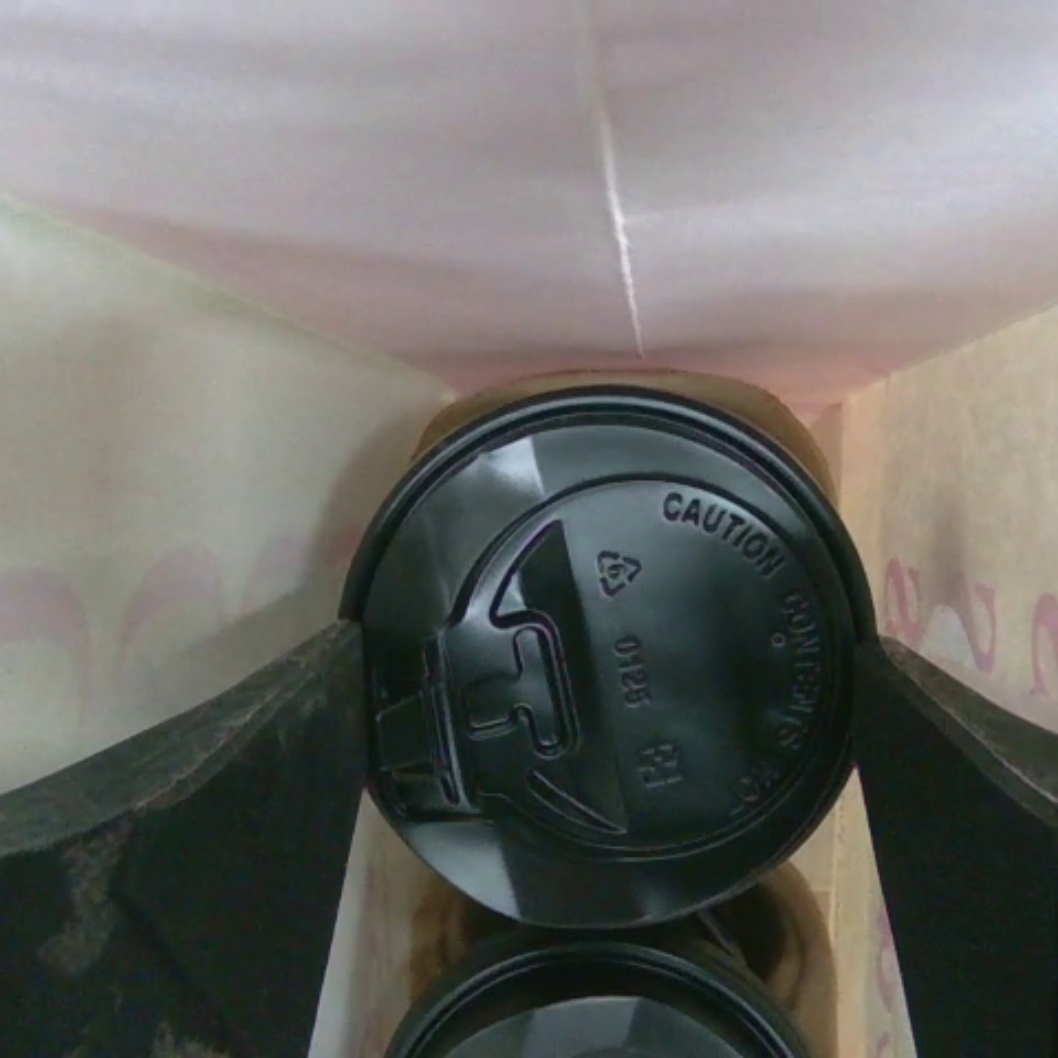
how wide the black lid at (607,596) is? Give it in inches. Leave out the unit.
3.0

